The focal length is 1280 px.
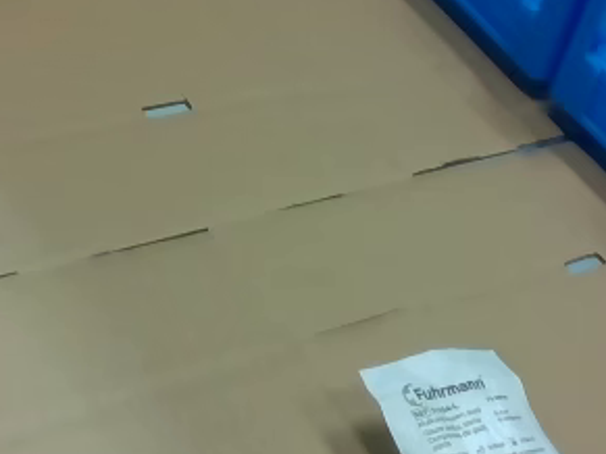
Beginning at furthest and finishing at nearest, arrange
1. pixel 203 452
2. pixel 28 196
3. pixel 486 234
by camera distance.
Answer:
pixel 486 234 → pixel 28 196 → pixel 203 452

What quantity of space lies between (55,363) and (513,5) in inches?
14.27

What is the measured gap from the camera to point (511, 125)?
0.727m

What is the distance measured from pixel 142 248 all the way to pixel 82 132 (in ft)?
0.251

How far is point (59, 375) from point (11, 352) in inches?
0.83

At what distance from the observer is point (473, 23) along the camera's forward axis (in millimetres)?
776

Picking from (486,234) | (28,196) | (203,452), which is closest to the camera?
(203,452)

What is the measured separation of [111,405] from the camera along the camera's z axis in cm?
50.2

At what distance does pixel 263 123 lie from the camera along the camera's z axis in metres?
0.658

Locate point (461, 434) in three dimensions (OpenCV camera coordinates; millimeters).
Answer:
(62, 82, 507)

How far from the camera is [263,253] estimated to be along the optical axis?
23.24 inches

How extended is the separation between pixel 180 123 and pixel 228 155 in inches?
1.15

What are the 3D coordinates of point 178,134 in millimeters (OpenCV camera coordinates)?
(-62, -46, 632)

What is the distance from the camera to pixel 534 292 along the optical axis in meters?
0.632

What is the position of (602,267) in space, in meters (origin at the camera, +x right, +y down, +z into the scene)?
(0.153, 0.021, 0.662)

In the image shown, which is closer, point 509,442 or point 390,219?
point 509,442

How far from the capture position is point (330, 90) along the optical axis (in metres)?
0.697

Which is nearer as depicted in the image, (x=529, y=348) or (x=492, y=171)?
(x=529, y=348)

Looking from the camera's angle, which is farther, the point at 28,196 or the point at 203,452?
the point at 28,196

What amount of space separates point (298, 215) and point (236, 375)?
0.111 metres

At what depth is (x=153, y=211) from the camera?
1.926 ft

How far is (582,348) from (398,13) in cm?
25.8

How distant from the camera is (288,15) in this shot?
0.736m
